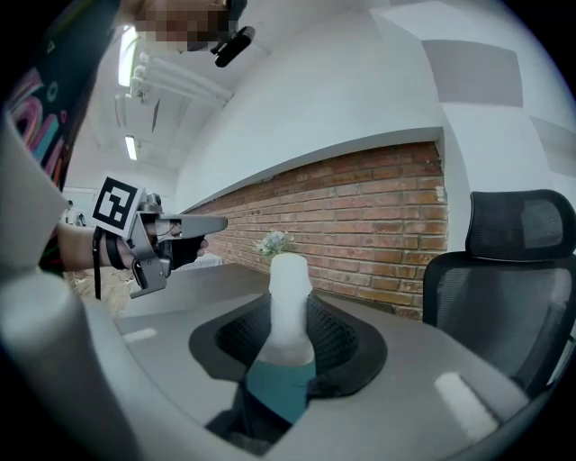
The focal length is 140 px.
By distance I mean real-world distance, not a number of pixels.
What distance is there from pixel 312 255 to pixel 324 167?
17.74 inches

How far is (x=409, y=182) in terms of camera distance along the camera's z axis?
16.23 inches

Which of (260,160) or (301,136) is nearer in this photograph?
(301,136)

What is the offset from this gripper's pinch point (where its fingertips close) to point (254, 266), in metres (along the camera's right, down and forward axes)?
(-0.267, 0.226, 0.884)

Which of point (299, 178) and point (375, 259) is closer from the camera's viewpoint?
point (375, 259)

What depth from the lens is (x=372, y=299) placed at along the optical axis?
495mm

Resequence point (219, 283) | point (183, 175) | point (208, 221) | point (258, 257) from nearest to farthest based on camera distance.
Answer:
point (208, 221), point (219, 283), point (258, 257), point (183, 175)

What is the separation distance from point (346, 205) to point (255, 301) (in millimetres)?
587

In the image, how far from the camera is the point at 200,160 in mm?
1669

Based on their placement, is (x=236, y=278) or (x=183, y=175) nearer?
(x=236, y=278)

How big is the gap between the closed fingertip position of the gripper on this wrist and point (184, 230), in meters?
0.147

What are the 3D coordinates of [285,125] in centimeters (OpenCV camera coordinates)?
(-2.6, -56.8, 63.9)

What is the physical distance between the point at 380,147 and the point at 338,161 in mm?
200

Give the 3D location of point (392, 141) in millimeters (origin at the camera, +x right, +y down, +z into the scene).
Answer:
(386, -330, 388)

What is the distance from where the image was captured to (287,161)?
64.1 cm

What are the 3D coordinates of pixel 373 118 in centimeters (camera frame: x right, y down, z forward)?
(30.6, -41.2, 37.4)

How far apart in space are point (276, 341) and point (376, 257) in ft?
1.793

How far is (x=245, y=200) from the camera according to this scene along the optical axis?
1075 millimetres

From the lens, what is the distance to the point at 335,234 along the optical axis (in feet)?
2.012

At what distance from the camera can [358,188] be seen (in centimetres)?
54.4

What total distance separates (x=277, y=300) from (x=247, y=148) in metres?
1.044

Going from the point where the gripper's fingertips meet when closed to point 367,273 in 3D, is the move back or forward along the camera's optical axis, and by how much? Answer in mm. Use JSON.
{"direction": "forward", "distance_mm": 410}

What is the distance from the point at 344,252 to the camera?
58.4cm

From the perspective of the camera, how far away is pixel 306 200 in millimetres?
712

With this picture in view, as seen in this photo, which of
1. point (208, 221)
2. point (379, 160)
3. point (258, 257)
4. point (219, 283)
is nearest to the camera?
point (208, 221)

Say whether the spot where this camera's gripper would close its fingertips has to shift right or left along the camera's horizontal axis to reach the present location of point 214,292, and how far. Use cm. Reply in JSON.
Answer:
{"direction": "left", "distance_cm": 35.6}

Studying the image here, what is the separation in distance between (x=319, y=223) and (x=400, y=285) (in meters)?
0.452
